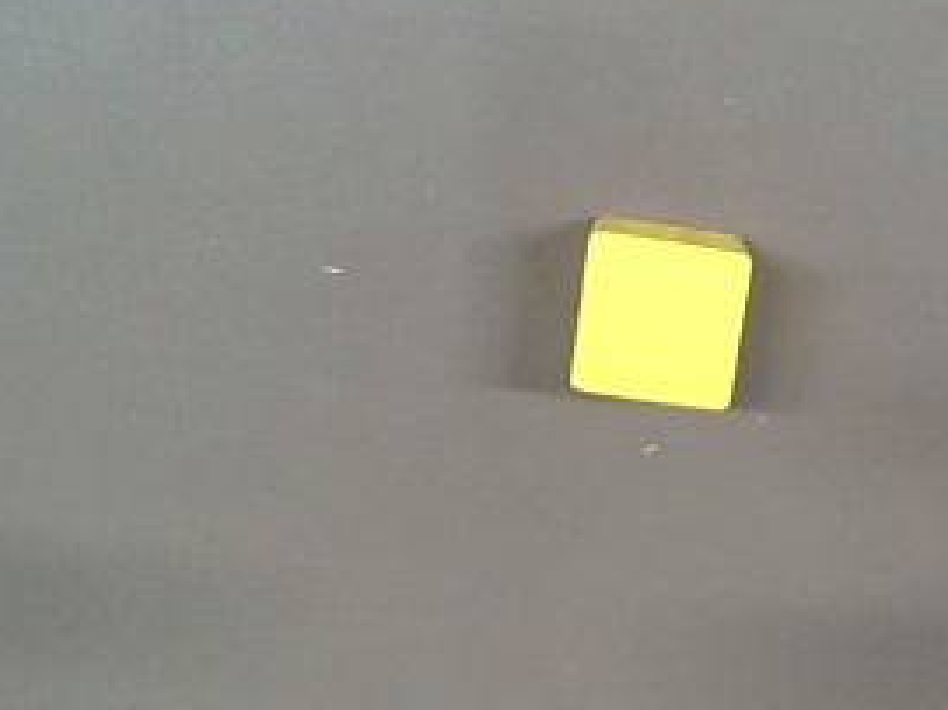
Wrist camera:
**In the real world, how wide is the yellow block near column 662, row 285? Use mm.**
roughly 48mm

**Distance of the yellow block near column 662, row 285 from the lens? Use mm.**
Estimated at 406mm.

